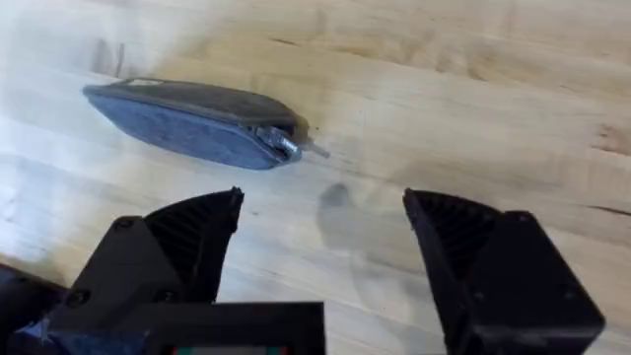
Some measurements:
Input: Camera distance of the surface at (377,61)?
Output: 41.9 centimeters
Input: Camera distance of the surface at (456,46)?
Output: 40.5 centimeters
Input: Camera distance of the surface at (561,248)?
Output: 38.0 centimeters
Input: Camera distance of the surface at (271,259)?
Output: 43.3 centimeters
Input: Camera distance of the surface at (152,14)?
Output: 47.0 centimeters
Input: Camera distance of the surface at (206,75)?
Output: 45.5 centimeters
